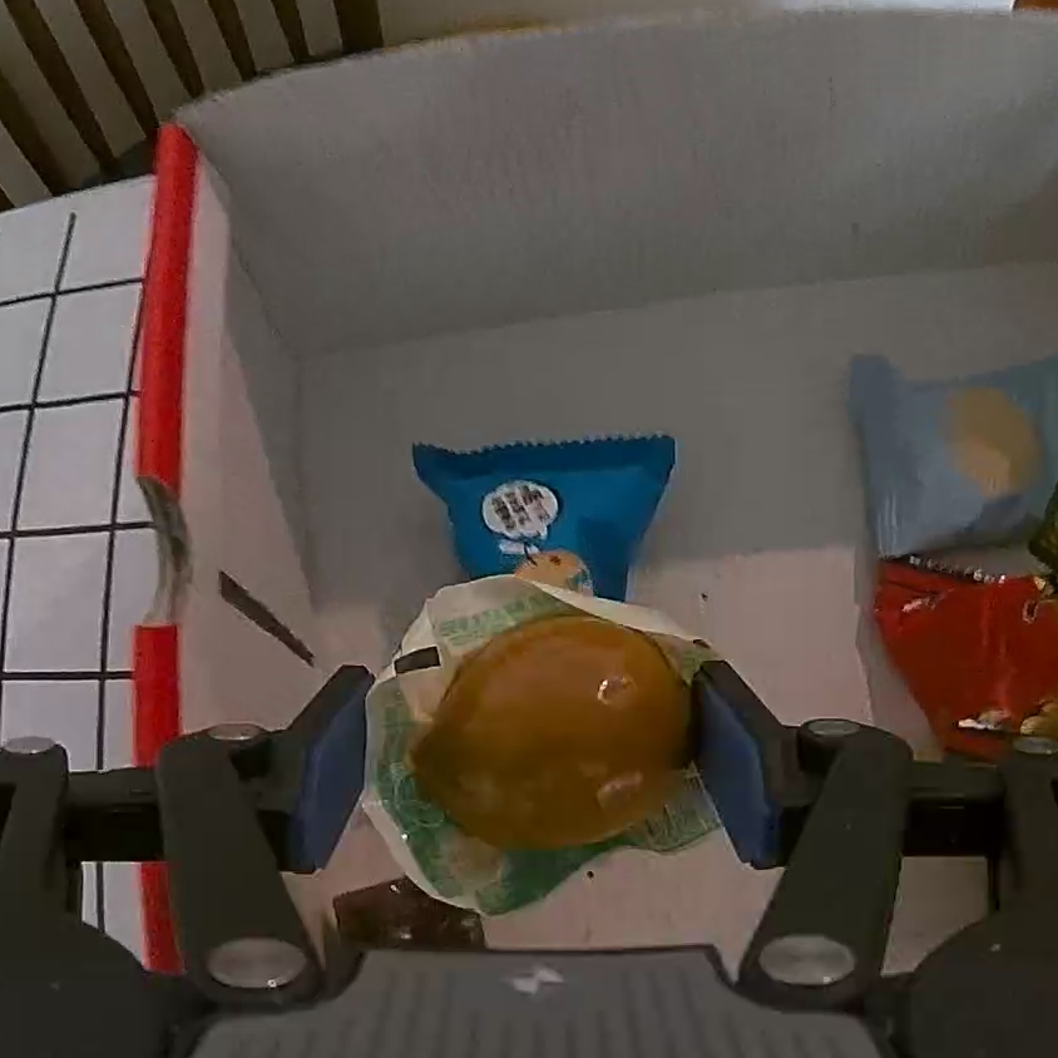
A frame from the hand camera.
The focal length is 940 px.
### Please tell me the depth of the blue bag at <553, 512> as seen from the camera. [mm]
230 millimeters

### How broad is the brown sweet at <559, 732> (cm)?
3.5 centimeters

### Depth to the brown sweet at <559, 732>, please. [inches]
4.9 inches

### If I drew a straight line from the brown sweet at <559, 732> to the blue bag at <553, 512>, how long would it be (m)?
0.109 meters

